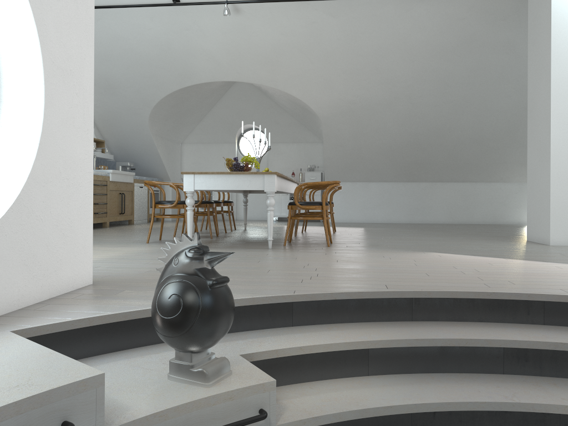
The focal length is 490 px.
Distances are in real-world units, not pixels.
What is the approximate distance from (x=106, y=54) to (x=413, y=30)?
5237 millimetres

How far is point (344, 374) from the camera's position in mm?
2385

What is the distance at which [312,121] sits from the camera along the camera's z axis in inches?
404

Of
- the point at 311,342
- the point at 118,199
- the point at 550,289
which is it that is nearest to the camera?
the point at 311,342

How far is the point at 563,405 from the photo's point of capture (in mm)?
2086

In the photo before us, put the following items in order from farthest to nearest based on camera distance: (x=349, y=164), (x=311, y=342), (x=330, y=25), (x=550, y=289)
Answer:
(x=349, y=164)
(x=330, y=25)
(x=550, y=289)
(x=311, y=342)

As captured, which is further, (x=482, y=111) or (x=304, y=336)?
(x=482, y=111)

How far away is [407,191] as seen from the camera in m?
10.9

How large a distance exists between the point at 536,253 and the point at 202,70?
623cm

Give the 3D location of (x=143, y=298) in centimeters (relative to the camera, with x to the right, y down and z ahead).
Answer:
(-72, 52, 254)

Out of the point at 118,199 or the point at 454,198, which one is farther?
the point at 454,198

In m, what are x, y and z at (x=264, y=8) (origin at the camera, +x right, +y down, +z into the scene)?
(-0.31, -2.97, 7.67)

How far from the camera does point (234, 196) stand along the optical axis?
12.0 meters

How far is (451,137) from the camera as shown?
9676mm

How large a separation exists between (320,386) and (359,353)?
262 mm

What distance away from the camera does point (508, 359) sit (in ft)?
8.03

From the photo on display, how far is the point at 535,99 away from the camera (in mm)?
6157

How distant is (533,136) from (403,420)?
521 cm

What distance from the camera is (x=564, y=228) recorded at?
570 cm

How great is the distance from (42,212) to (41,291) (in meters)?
0.39

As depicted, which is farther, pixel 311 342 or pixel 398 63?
pixel 398 63

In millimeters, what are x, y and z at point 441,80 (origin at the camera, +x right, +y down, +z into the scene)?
(2749, -2057, 8564)

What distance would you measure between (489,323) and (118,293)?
2.07m
